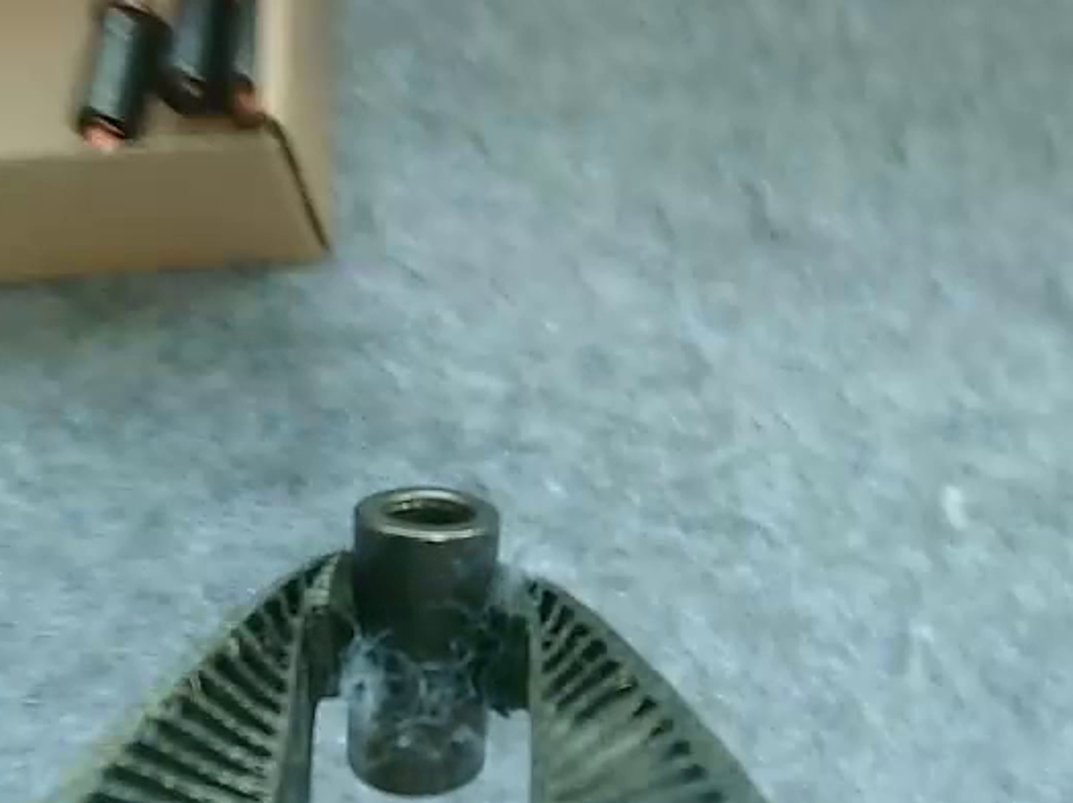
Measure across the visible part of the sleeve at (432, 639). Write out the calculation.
Actual span ≈ 3.8 cm
Edges: (418, 796), (446, 491)
Apparent span = √((446 − 418)² + (796 − 491)²) = 306 px
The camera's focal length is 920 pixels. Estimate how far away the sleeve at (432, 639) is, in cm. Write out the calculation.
Distance = focal length × actual span / apparent span = 920 × 3.8 / 306 = 11.4 cm
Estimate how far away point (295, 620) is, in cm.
11.0
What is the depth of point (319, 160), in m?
0.24
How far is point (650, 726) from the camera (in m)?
0.09
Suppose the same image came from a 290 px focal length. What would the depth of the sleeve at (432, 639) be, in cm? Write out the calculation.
Distance = focal length × actual span / apparent span = 290 × 3.8 / 306 = 3.6 cm
